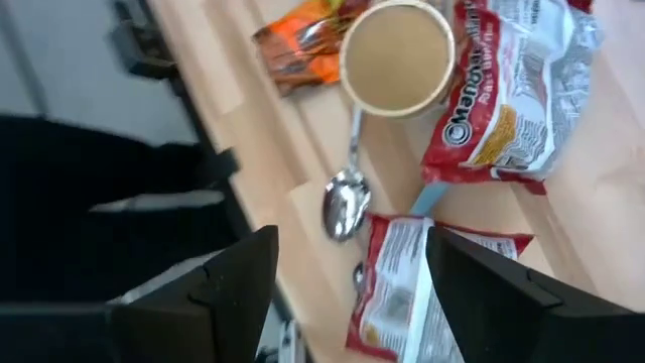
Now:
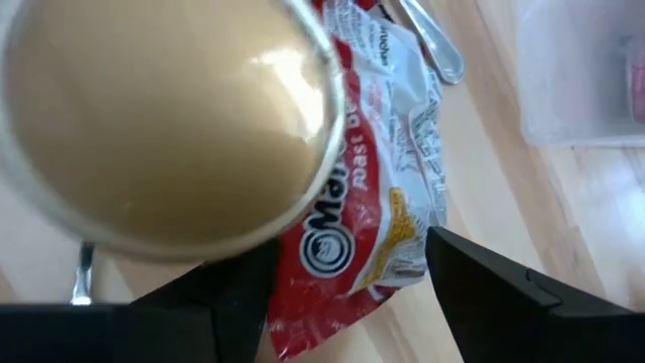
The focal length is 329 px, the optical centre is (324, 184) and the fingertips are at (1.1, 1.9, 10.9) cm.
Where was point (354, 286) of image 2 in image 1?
[471, 158]
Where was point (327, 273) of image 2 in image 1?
[454, 144]
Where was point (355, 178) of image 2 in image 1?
[480, 97]
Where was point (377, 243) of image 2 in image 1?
[486, 133]
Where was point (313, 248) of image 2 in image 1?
[450, 131]
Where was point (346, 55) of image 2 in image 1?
[495, 22]
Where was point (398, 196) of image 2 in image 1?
[505, 109]
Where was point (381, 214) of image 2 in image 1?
[491, 118]
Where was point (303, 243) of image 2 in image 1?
[445, 128]
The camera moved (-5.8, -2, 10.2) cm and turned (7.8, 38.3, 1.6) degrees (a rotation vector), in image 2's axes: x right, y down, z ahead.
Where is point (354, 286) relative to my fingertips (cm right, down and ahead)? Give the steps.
Match in image 1: (471, 158)
Lens distortion: small
Corrected for the turn = (471, 158) rotated by (-7.8, -38.3, -1.6) degrees = (240, 204)
Parallax in x = 240 - 354 = -114 px
Pixels from centre = 240 - 324 = -84 px
Depth = (focal length * move right - pixels from centre * move ahead) / parallax = (329 * (-5.8) - (-84) * 10.2) / (-114) = (-1908.2 - (-856.8)) / (-114) = -1051.4 / (-114) = 9.2 cm
Right of the camera = (x - centre x) * depth / focal length = (354 - 324) * 9.2 / 329 = 0.8 cm
Down from the camera = (y - centre y) * depth / focal length = (286 - 184) * 9.2 / 329 = 2.9 cm
Offset = (right, down, depth) - fingertips = (0.8, 2.9, 9.2) - (1.1, 1.9, 10.9) = (-0.3, 1.0, -1.7) cm
Would the fingertips close on that exact spot? yes
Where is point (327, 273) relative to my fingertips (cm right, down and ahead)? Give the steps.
Match in image 1: (454, 144)
Lens distortion: small
Corrected for the turn = (454, 144) rotated by (-7.8, -38.3, -1.6) degrees = (224, 191)
Parallax in x = 224 - 327 = -103 px
Pixels from centre = 224 - 324 = -100 px
Depth = (focal length * move right - pixels from centre * move ahead) / parallax = (329 * (-5.8) - (-100) * 10.2) / (-103) = (-1908.2 - (-1020)) / (-103) = -888.2 / (-103) = 8.6 cm
Right of the camera = (x - centre x) * depth / focal length = (327 - 324) * 8.6 / 329 = 0.1 cm
Down from the camera = (y - centre y) * depth / focal length = (273 - 184) * 8.6 / 329 = 2.3 cm
Offset = (right, down, depth) - fingertips = (0.1, 2.3, 8.6) - (1.1, 1.9, 10.9) = (-1.0, 0.4, -2.3) cm
Would the fingertips close on that exact spot? yes
